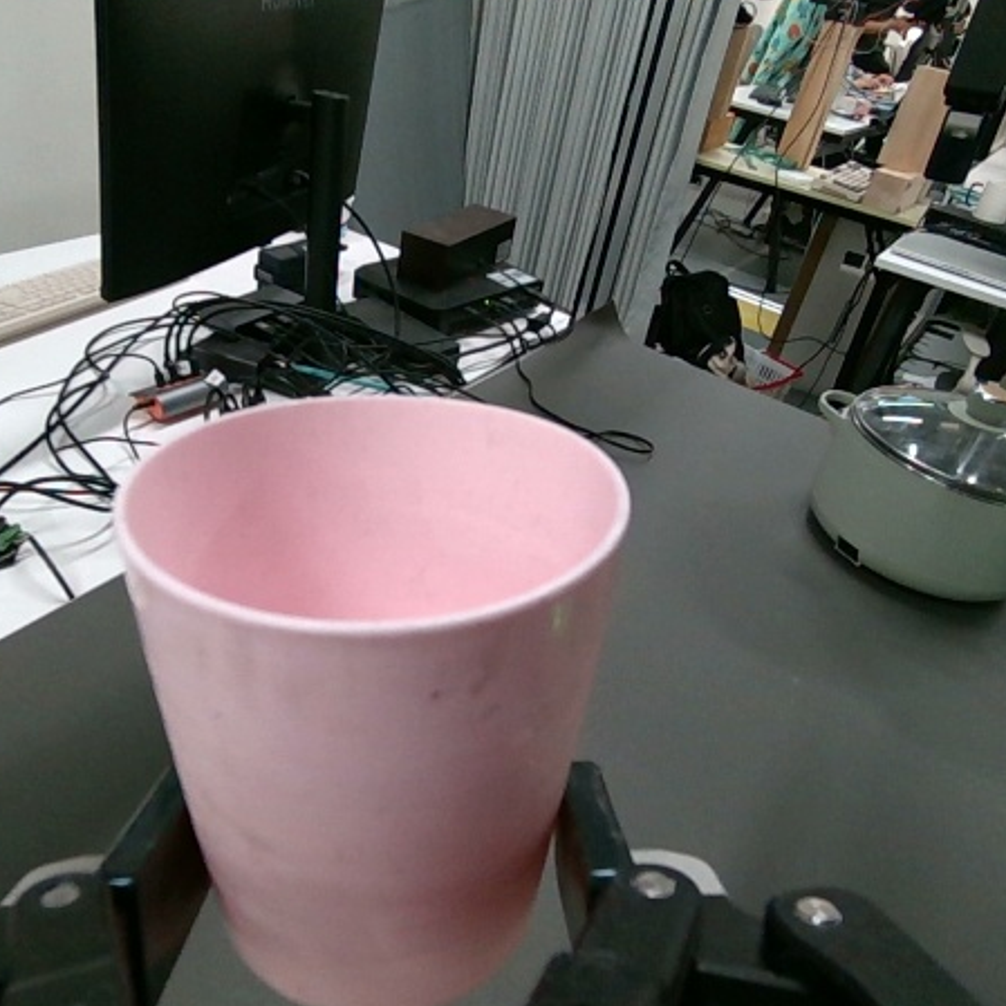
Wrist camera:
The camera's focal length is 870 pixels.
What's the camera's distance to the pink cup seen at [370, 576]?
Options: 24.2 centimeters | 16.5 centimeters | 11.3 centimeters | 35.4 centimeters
16.5 centimeters
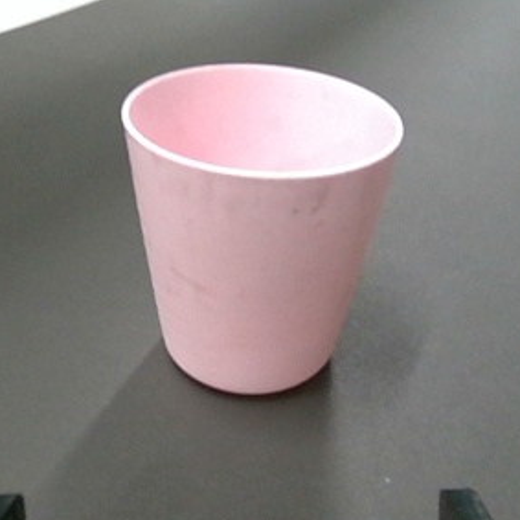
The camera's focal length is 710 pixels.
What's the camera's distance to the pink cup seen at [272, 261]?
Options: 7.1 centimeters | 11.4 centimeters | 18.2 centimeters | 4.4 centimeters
18.2 centimeters
